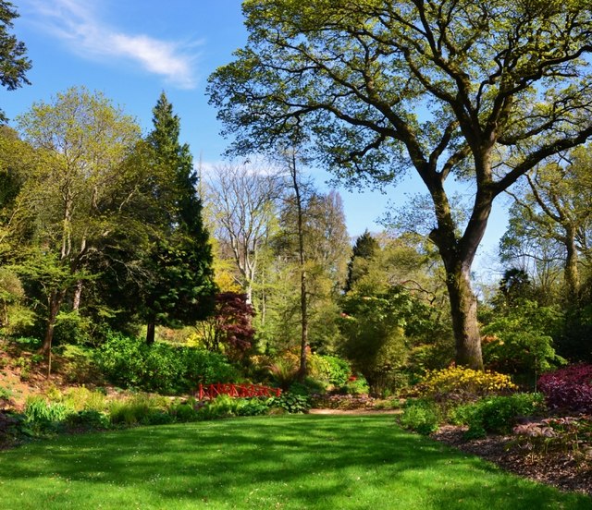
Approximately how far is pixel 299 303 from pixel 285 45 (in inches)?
388

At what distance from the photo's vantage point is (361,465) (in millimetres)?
5879

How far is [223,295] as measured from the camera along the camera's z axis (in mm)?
19625

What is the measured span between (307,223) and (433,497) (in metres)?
14.2

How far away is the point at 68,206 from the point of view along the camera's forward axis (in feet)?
47.8

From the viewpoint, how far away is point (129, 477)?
548 centimetres

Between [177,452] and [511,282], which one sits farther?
[511,282]

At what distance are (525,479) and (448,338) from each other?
42.4ft

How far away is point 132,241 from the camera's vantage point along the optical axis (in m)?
17.3

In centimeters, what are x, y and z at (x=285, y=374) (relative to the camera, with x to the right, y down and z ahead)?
(-38, 426, 1750)

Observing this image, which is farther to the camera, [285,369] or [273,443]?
[285,369]

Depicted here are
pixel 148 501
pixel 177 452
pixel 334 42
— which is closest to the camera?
pixel 148 501

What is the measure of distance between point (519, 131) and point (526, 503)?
14.1m

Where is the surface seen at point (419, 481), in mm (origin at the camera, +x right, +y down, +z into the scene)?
(1306, 2401, 5203)

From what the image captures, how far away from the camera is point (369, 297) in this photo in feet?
56.0

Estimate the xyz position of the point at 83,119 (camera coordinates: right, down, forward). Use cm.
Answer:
(-639, -408, 1480)

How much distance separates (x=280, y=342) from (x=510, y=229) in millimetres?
14144

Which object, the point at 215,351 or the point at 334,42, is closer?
the point at 334,42

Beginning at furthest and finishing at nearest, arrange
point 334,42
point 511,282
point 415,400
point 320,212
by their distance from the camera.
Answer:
point 511,282
point 320,212
point 334,42
point 415,400

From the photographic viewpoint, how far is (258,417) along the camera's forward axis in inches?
447

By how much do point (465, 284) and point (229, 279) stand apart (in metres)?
16.9

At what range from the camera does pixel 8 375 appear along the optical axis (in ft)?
42.9

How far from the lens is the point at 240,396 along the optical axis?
13.8 m
